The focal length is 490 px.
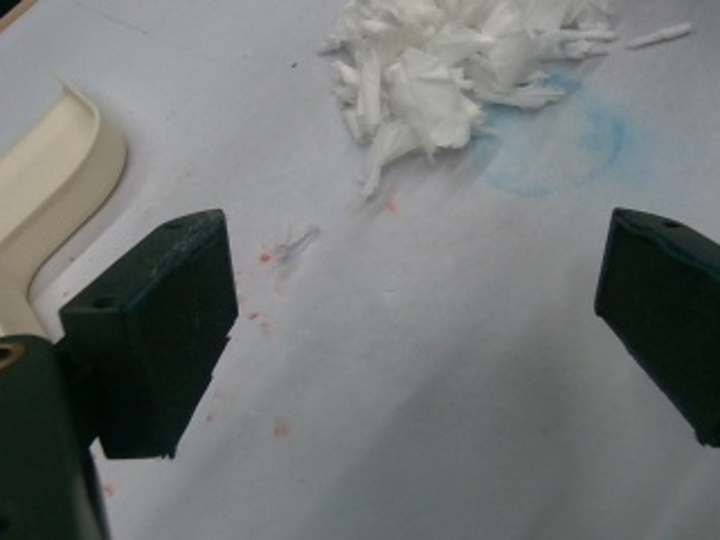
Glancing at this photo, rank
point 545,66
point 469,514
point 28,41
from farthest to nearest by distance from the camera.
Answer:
point 28,41 > point 545,66 > point 469,514

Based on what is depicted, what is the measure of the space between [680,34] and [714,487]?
5.28 inches

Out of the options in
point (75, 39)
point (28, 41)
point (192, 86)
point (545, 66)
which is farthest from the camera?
point (28, 41)

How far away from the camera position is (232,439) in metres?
0.140

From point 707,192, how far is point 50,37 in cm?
37.8

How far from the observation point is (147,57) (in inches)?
10.47

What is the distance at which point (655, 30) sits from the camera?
15.2cm

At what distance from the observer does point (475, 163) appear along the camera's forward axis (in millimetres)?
154

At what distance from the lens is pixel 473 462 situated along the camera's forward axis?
0.114 meters

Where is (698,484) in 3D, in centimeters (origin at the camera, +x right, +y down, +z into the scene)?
(7.0, 4.4, 9.5)

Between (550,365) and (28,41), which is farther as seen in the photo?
(28,41)

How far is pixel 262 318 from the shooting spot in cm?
15.7

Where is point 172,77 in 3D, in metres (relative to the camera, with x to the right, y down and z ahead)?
(-0.092, -0.095, 0.247)

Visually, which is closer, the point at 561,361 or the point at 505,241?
the point at 561,361

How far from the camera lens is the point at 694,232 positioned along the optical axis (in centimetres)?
8.2

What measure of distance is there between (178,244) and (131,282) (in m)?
0.014

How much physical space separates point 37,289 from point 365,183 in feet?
0.467

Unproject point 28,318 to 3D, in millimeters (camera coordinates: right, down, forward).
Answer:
(-121, 18, 186)

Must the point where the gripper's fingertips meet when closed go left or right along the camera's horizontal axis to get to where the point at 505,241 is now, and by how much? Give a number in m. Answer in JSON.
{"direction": "right", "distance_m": 0.030}

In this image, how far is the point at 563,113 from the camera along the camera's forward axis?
5.92 inches

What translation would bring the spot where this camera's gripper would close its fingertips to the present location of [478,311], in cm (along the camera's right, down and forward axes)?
(2.0, 1.6, 2.4)

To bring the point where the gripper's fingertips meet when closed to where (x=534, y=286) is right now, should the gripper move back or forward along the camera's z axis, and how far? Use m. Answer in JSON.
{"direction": "forward", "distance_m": 0.021}

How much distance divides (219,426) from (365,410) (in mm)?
45

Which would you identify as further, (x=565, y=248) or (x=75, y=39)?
(x=75, y=39)

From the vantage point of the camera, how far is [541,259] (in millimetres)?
131

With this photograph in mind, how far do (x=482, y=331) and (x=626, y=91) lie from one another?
90 millimetres

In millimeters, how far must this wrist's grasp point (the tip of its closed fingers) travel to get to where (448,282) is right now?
35
